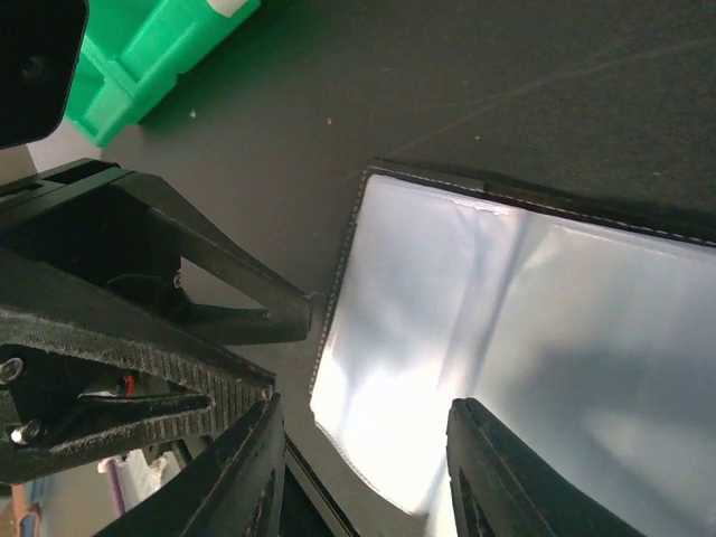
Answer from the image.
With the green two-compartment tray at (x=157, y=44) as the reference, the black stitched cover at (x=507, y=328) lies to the right in the picture.
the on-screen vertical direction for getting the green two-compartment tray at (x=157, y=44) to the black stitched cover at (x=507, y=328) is down
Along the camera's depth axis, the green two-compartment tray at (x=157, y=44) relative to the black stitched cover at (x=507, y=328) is farther.
